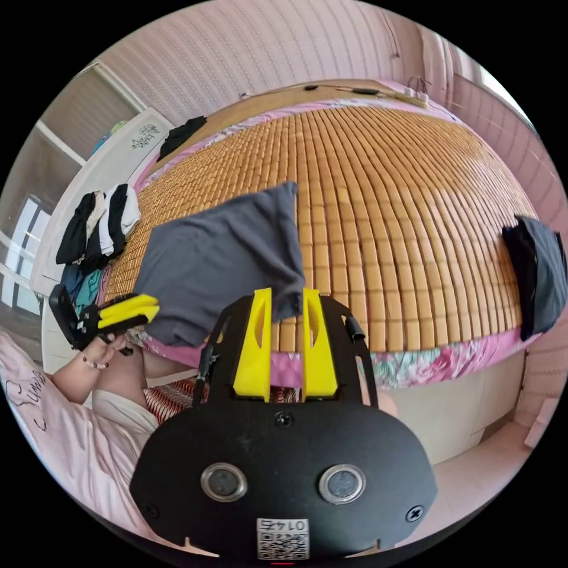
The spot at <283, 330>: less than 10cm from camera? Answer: No
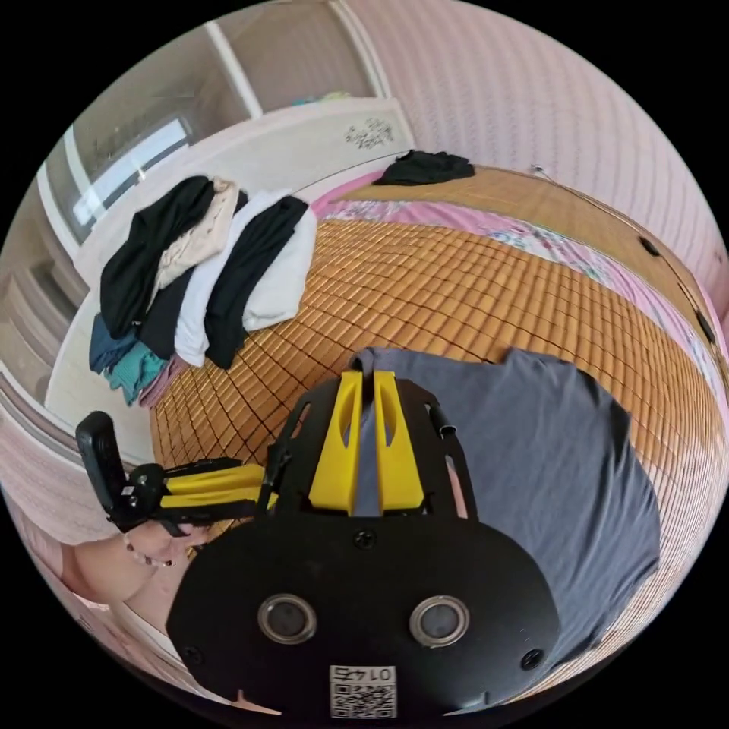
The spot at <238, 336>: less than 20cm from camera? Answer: No
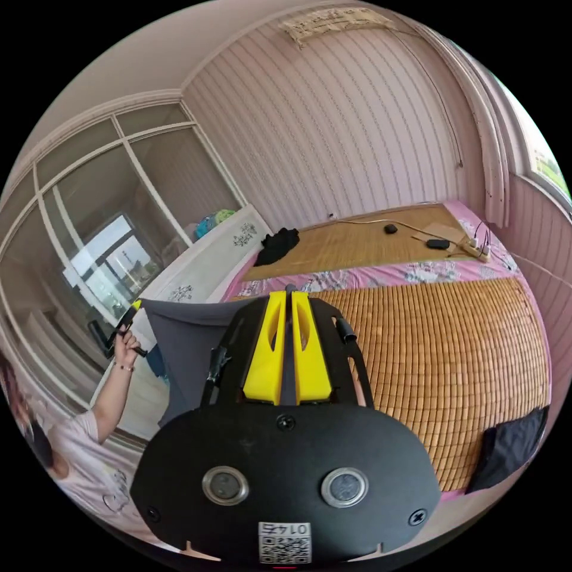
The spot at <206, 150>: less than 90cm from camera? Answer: No
